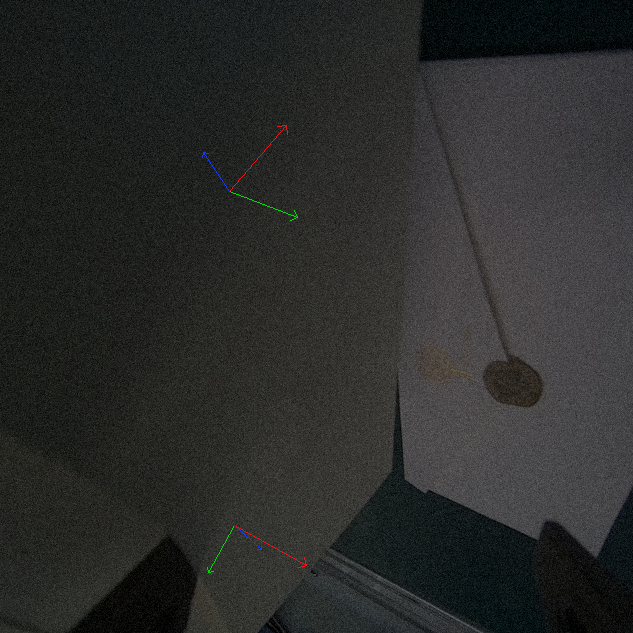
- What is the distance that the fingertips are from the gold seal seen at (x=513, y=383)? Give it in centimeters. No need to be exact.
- Measured at the fingertips, my distance to the gold seal seen at (x=513, y=383) is 11 cm.
